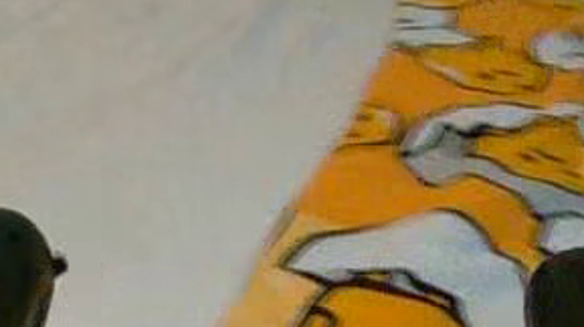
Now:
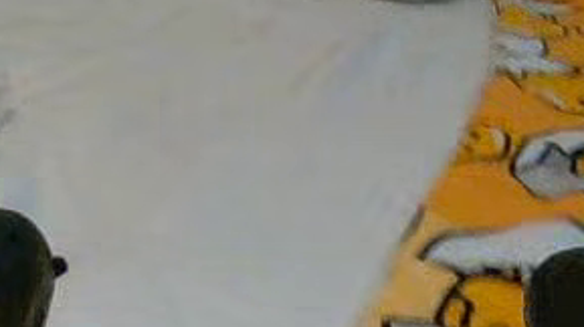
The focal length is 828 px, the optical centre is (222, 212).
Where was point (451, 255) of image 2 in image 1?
[319, 260]
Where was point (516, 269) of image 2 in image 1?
[389, 273]
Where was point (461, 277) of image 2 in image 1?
[327, 287]
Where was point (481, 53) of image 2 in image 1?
[382, 28]
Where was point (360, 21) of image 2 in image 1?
out of view
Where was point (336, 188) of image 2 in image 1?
[202, 188]
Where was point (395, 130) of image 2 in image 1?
[278, 117]
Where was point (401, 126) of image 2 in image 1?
[285, 112]
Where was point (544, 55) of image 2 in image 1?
[448, 27]
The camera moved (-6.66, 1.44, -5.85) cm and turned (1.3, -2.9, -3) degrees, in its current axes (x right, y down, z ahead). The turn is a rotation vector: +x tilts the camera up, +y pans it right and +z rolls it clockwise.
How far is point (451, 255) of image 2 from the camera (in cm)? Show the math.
Match in image 1: (319, 260)
Lens distortion: small
Corrected for the turn = (319, 260) rotated by (-1.3, 2.9, 3) degrees = (359, 285)
Parallax in x = 359 - 451 = -92 px
Pixels from centre = 359 - 222 = 137 px
Depth = (focal length * move right - pixels from centre * move ahead) / parallax = (828 * (-6.66) - 137 * (-5.85)) / (-92) = (-5514.48 - (-801.45)) / (-92) = -4713.03 / (-92) = 51.2 cm
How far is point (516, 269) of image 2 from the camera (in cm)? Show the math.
Match in image 1: (389, 273)
Lens distortion: small
Corrected for the turn = (389, 273) rotated by (-1.3, 2.9, 3) degrees = (429, 303)
Parallax in x = 429 - 516 = -87 px
Pixels from centre = 429 - 222 = 207 px
Depth = (focal length * move right - pixels from centre * move ahead) / parallax = (828 * (-6.66) - 207 * (-5.85)) / (-87) = (-5514.48 - (-1210.95)) / (-87) = -4303.53 / (-87) = 49.5 cm
